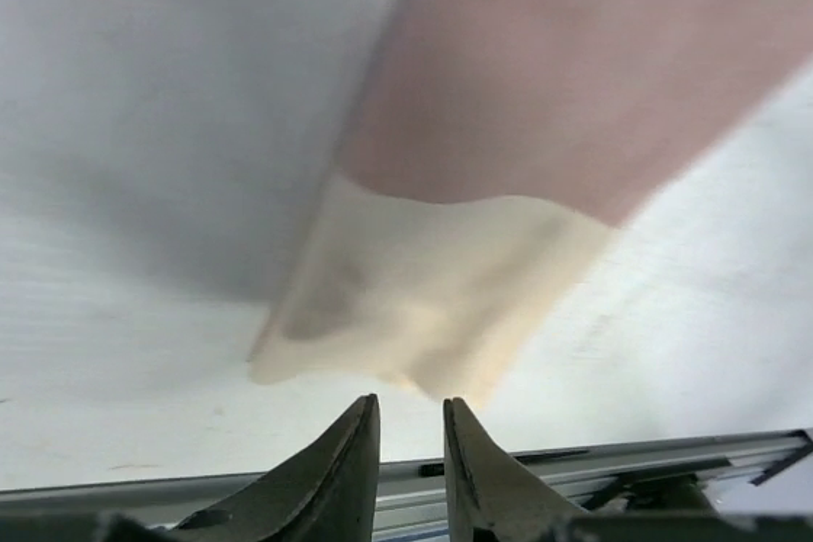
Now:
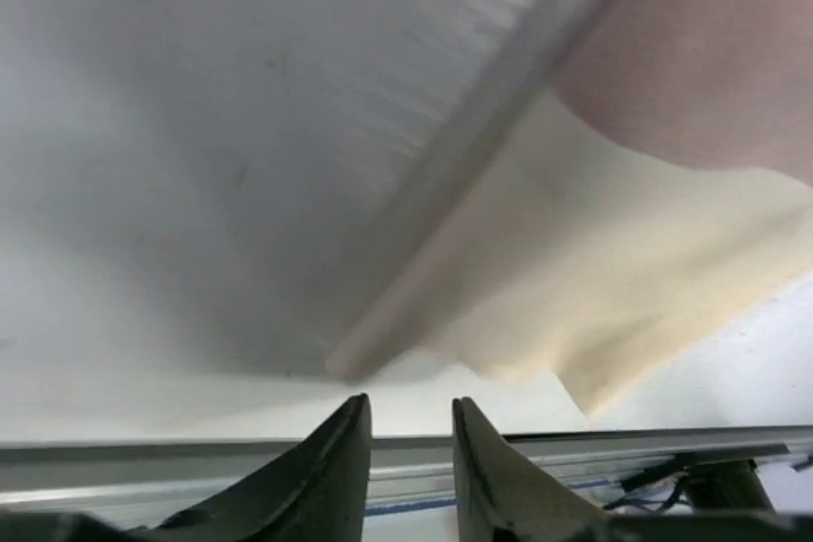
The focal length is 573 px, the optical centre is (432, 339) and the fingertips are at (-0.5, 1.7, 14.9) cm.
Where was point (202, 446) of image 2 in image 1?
[159, 485]
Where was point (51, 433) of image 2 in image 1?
[37, 476]
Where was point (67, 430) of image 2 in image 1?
[50, 473]
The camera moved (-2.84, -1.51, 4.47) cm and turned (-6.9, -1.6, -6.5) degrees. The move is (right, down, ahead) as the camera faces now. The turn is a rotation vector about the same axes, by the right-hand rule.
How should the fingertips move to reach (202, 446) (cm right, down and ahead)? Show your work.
In image 1: (159, 485)
Lens distortion: small
With the camera's turn undone = (159, 485) rotated by (6.9, 1.6, 6.5) degrees = (173, 382)
Parallax in y = 382 − 446 = -64 px
Pixels from centre = 382 − 339 = 43 px
Depth = (focal length × move down − pixels from centre × move ahead) ÷ parallax = (573 × (-1.51) − 43 × 4.47) ÷ (-64) = (-865.23 − 192.21) ÷ (-64) = -1057.44 ÷ (-64) = 16.5 cm
Right of the camera = (x − centre x) × depth ÷ focal length = (202 − 432) × 16.5 ÷ 573 = -6.6 cm
Down from the camera = (y − centre y) × depth ÷ focal length = (446 − 339) × 16.5 ÷ 573 = 3.1 cm
Offset = (right, down, depth) − fingertips = (-6.6, 3.1, 16.5) − (-0.5, 1.7, 14.9) = (-6.1, 1.4, 1.6) cm
Would closing now pinch that exact spot? no
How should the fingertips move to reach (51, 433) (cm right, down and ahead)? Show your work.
In image 1: (37, 476)
Lens distortion: small
With the camera's turn undone = (37, 476) rotated by (6.9, 1.6, 6.5) degrees = (58, 360)
Parallax in y = 360 − 433 = -73 px
Pixels from centre = 360 − 339 = 21 px
Depth = (focal length × move down − pixels from centre × move ahead) ÷ parallax = (573 × (-1.51) − 21 × 4.47) ÷ (-73) = (-865.23 − 93.87) ÷ (-73) = -959.1 ÷ (-73) = 13.1 cm
Right of the camera = (x − centre x) × depth ÷ focal length = (51 − 432) × 13.1 ÷ 573 = -8.7 cm
Down from the camera = (y − centre y) × depth ÷ focal length = (433 − 339) × 13.1 ÷ 573 = 2.1 cm
Offset = (right, down, depth) − fingertips = (-8.7, 2.1, 13.1) − (-0.5, 1.7, 14.9) = (-8.2, 0.4, -1.8) cm
Would closing now pinch that exact spot? no
